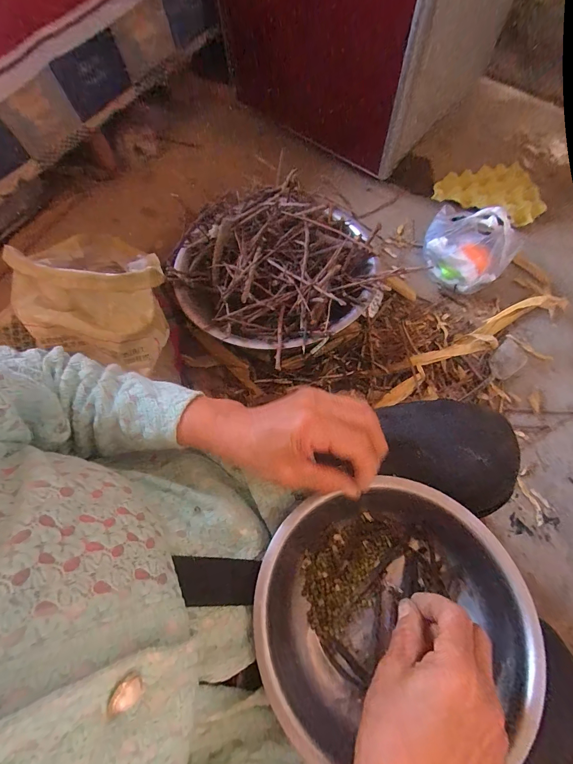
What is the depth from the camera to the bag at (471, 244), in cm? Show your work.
Edge pixels: (422, 249), (519, 249)
Physical span across the view ≈ 20.9 cm
Span in pixels = 519 - 422 = 97 px
Focal length ≈ 350 px
Depth = focal length × physical span / span in pixels = 350 × 20.9 / 97 = 75.4 cm
